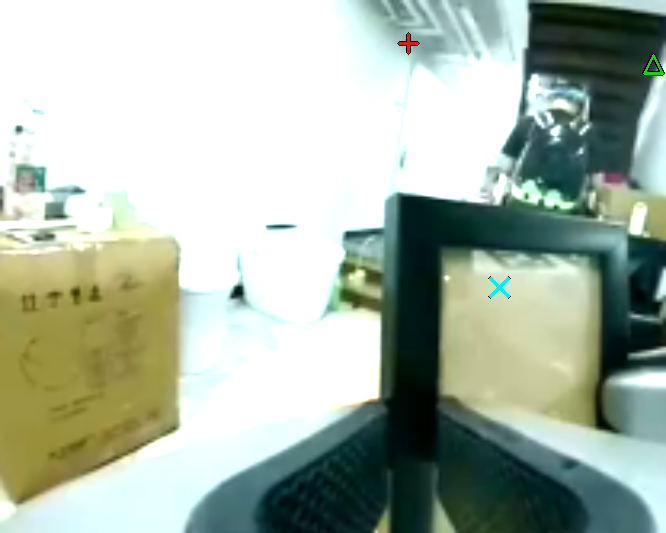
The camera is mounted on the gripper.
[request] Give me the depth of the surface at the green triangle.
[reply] 6.3 ft.
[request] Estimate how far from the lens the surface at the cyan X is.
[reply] 0.4 ft.
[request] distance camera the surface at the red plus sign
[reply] 10.4 ft.
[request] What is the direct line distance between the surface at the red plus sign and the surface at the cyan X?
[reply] 12.8 ft.
